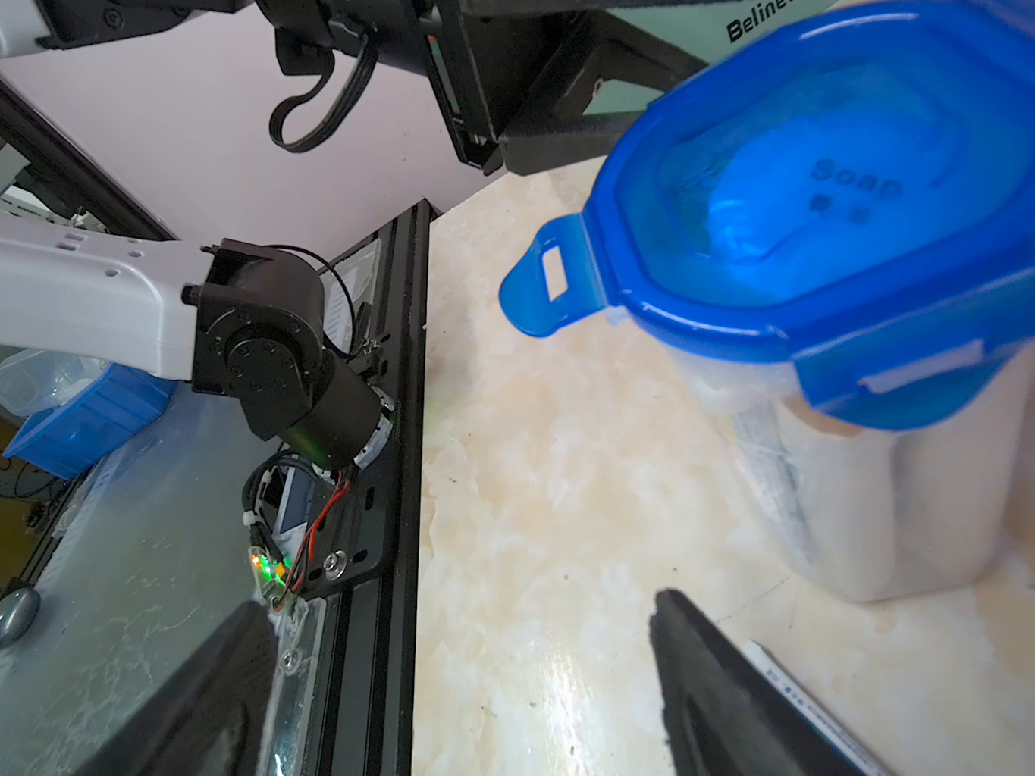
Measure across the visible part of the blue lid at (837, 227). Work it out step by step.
Actual size ≈ 7.7 cm
Edges: (798, 373), (900, 0)
Size in the image = √((900 - 798)² + (373 - 0)²) = 387 px
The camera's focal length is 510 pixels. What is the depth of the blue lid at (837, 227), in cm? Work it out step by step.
Distance from the camera = focal length · actual size / size in the image = 510 · 7.7 / 387 = 10.1 cm
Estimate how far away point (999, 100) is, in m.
0.09
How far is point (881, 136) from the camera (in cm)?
9.8
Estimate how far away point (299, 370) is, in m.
0.29
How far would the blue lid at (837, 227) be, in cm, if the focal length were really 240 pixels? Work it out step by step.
Distance from the camera = focal length · actual size / size in the image = 240 · 7.7 / 387 = 4.8 cm
